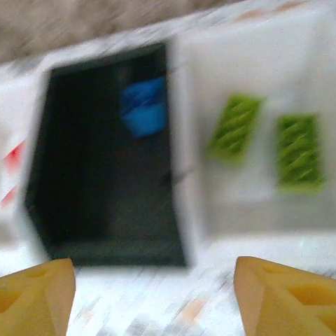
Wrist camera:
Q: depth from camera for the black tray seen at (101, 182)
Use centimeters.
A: It's about 28 cm away.
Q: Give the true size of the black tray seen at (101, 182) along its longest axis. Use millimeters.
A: Roughly 178 mm.
